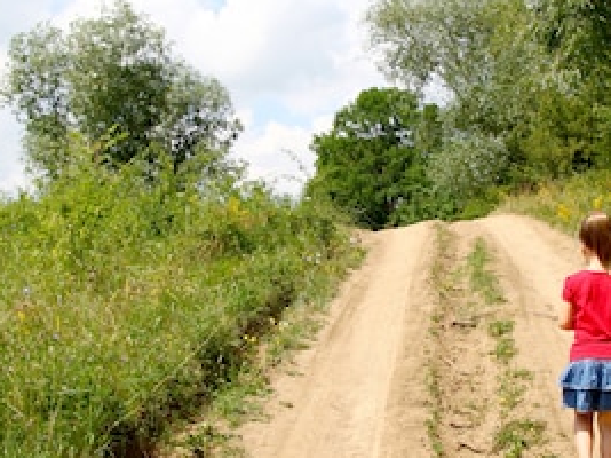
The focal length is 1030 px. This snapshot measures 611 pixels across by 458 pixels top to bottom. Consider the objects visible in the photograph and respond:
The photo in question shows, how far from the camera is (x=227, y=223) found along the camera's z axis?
50.3 feet

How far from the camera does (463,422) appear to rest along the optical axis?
8.70 metres

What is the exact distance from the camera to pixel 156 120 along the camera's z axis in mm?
48722

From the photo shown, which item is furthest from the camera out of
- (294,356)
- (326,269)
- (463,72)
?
(463,72)

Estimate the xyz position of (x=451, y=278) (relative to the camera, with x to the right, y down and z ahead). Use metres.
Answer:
(2.06, 0.69, 14.37)

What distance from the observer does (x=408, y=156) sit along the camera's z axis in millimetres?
68915

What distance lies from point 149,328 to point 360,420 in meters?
2.30

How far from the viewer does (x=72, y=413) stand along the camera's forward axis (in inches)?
300

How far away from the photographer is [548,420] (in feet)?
27.5

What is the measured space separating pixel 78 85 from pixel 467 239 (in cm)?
3186

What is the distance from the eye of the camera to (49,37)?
48.2 m

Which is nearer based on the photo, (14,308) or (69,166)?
(14,308)

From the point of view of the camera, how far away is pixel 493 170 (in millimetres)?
38888

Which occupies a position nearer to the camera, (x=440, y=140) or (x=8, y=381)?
(x=8, y=381)

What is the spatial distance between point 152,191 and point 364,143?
56.2 m

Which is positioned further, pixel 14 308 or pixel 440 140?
pixel 440 140

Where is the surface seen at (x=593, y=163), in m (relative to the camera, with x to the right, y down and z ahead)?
(7.28, -1.65, 25.69)

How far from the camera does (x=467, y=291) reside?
1340 centimetres

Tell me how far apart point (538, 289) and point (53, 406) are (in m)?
7.43

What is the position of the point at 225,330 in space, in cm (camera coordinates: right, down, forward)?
(-81, 104, 1056)

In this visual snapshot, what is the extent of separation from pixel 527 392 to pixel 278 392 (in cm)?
229

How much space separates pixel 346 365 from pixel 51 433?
3984 millimetres

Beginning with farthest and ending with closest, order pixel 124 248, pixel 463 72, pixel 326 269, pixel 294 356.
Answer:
1. pixel 463 72
2. pixel 326 269
3. pixel 124 248
4. pixel 294 356
